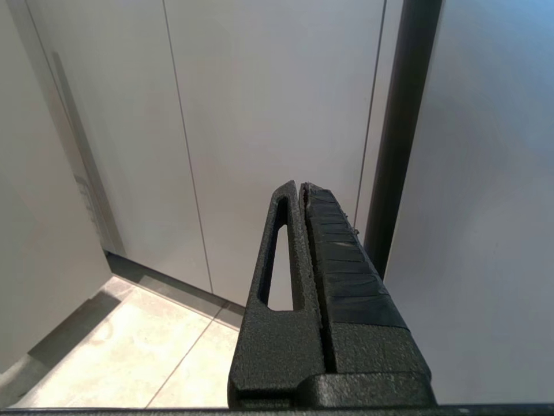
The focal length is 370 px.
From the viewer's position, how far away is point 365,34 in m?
0.42

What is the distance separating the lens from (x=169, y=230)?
32.02 inches

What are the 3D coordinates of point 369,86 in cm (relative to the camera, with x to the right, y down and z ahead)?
(11.2, -14.6, 45.3)

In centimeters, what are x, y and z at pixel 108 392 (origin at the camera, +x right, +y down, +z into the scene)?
(-36.6, 40.0, 79.6)

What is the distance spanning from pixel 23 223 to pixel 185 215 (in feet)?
0.97

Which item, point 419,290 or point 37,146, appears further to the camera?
point 37,146

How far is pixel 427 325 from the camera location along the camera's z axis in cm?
52.1

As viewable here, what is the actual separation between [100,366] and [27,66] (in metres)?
0.64

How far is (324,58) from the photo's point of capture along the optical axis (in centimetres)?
45.7

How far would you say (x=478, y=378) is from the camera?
528 millimetres

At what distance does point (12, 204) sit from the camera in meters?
0.66

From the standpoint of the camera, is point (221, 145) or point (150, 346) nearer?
point (221, 145)

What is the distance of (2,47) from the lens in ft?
1.89

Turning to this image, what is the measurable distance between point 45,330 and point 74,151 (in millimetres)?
394

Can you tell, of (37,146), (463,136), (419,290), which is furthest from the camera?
(37,146)

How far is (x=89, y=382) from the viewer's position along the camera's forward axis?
811mm

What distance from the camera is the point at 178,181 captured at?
2.330ft

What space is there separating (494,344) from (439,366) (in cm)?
10.2

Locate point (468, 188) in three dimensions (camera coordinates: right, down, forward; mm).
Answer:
(201, -20, 392)

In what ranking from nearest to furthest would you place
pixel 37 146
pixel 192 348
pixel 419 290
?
pixel 419 290, pixel 37 146, pixel 192 348

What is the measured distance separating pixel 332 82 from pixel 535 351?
41.8cm

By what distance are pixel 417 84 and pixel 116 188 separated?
2.191 ft
